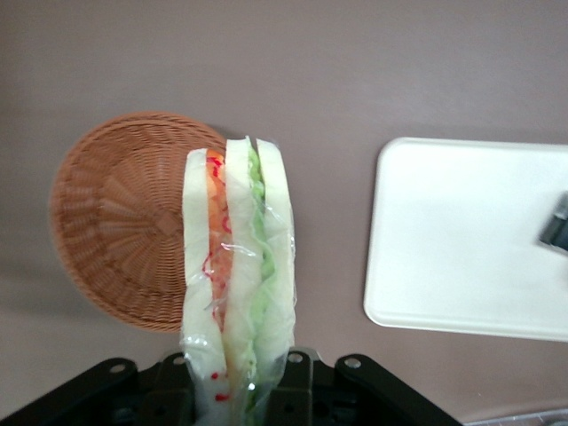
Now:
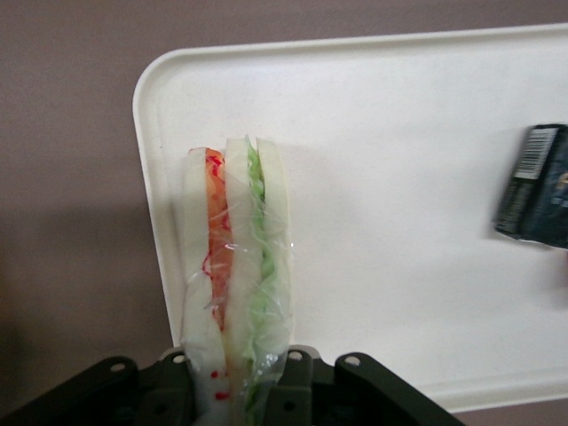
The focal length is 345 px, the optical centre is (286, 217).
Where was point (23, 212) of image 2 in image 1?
[311, 193]
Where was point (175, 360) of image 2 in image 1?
on the gripper
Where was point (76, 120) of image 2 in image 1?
[347, 156]
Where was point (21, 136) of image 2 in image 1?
[321, 159]
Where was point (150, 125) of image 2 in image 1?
[381, 163]
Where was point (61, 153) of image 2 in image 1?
[336, 169]
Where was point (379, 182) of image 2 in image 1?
[482, 206]
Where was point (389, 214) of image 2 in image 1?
[484, 223]
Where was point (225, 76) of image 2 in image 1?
[420, 147]
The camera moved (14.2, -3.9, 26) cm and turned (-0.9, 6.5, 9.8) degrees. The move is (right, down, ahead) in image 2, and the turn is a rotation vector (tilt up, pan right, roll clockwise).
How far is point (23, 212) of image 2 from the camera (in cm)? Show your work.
Same point in image 1: (311, 193)
Lens distortion: small
With the camera's turn undone = (311, 193) rotated by (0.9, -6.5, -9.8) degrees = (267, 187)
Parallax in x = 267 - 23 = 244 px
Pixels from centre = 267 - 286 = -19 px
Depth = (focal length · move right - pixels from centre · move ahead) / parallax = (345 · 14.2 - (-19) · 26) / 244 = (4899 - (-494)) / 244 = 5393 / 244 = 22.1 cm
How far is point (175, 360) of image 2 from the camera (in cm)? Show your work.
Same point in image 1: it moves with the camera, so can't triangulate
Depth by eye ≈ 11.4 cm
